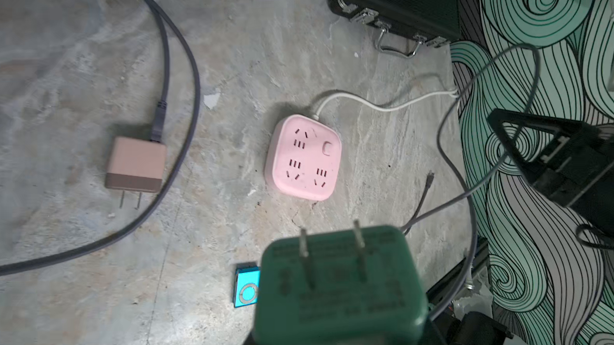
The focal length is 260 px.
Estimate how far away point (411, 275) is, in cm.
7.0
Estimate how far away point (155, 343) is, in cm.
26.5
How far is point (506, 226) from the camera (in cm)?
67.5
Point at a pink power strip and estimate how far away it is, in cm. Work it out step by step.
Position in the image: (303, 161)
Endpoints: (296, 196), (312, 119)
Apparent size = √((312 - 296)² + (196 - 119)²) = 79 px
Actual size ≈ 9.7 cm
Depth = focal length · actual size / apparent size = 260 · 9.7 / 79 = 31.9 cm
